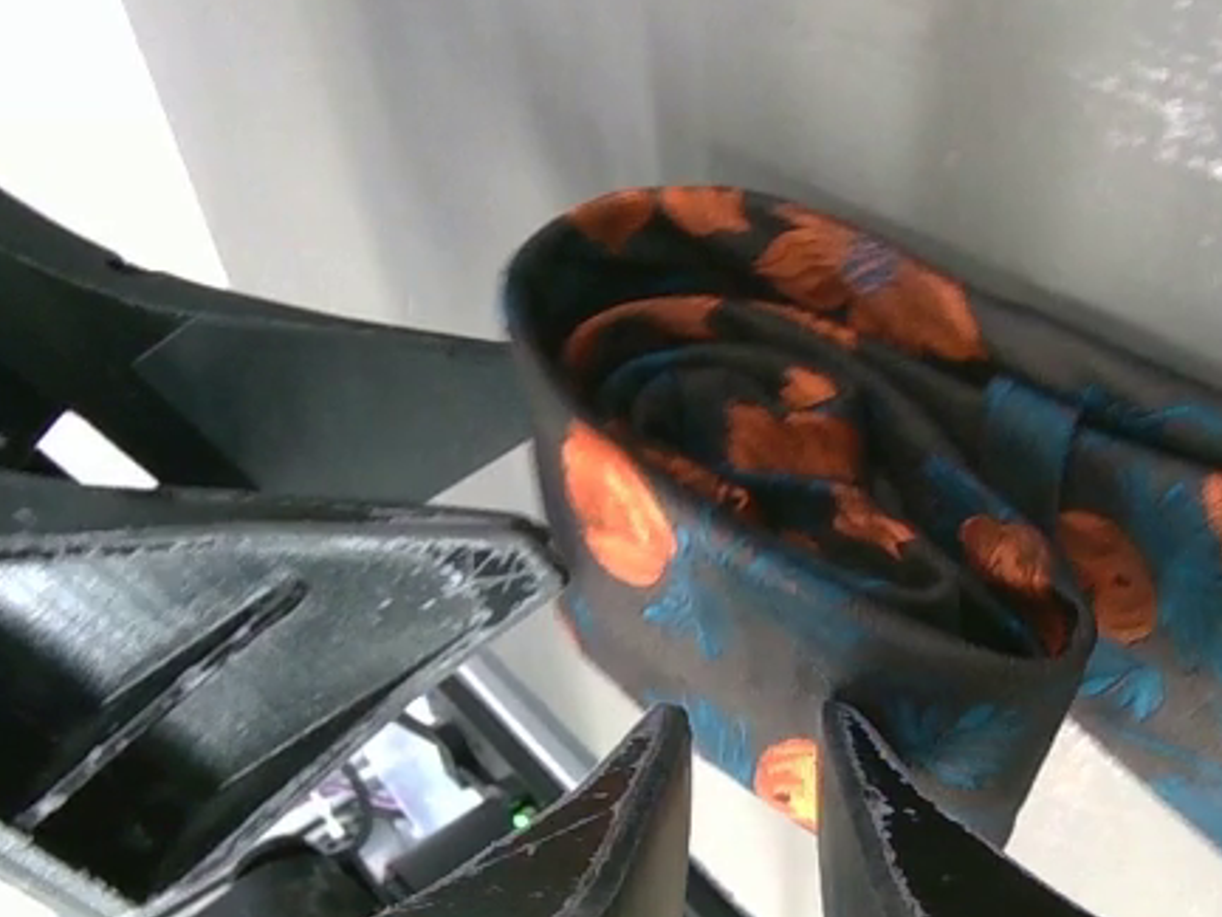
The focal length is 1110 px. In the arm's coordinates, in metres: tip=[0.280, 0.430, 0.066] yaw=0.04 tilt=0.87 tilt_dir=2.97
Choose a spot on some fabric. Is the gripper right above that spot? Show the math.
Fabric: pixel (845, 478)
Going straight down, the gripper lands at: (757, 719)
Error right in the image ≈ -0.009 m (measured in the arm's xy plane; from this camera angle, the point appears right of the landing spot)
Error up in the image ≈ 0.023 m
Image right, in the arm's axes = (cos(yaw), sin(yaw)) = (cos(0.04), sin(0.04)) = (0.999, 0.040)
Image up, in the arm's axes = (-sin(yaw), cos(yaw)) = (-0.040, 0.999)
Move = error right * image right + error up * image up = -0.009 * (0.999, 0.040) + 0.023 * (-0.040, 0.999) = (-0.010, 0.023) m
Goal = tip + move = (0.280, 0.430) + (-0.010, 0.023) = (0.270, 0.453) m
Length of the move = sqrt((-0.010)^2 + 0.023^2) = 0.025 m
Lined up (within 0.02 m)? 0.025 >= 0.02, so no
